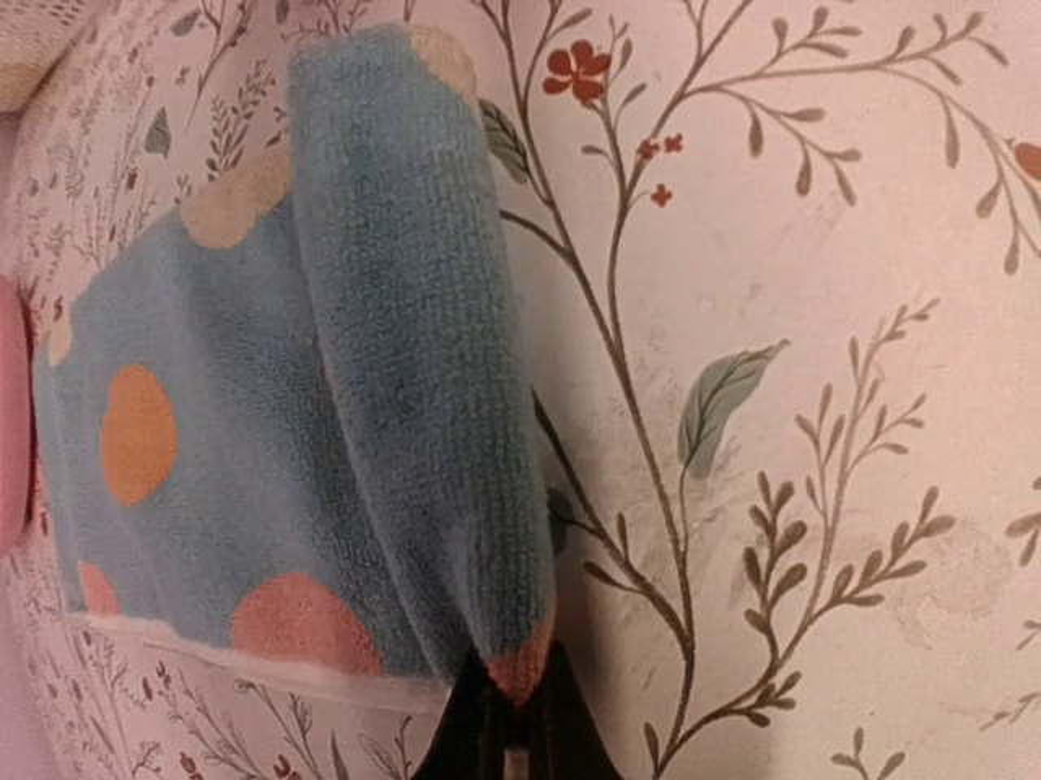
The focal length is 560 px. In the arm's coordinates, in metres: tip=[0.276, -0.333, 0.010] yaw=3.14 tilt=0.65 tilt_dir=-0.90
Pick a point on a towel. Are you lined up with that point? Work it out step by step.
Towel: at (287, 418)
Where the gripper would land, going straight down: (535, 646)
Gap right in the image ~ -0.054 m
Gap up in the image ~ 0.045 m
Image right, in the arm's axes = (cos(yaw), sin(yaw)) = (cos(3.14), sin(3.14)) = (-1.000, 0.002)
Image up, in the arm's axes = (-sin(yaw), cos(yaw)) = (-0.002, -1.000)
Move = gap right * image right + gap up * image up = -0.054 * (-1.000, 0.002) + 0.045 * (-0.002, -1.000) = (0.054, -0.045) m
New position = tip + move = (0.276, -0.333) + (0.054, -0.045) = (0.330, -0.378) m
Distance to move = sqrt(0.054**2 + (-0.045)**2) = 0.070 m
Lined up (within 0.02 m)? 0.070 >= 0.02, so no
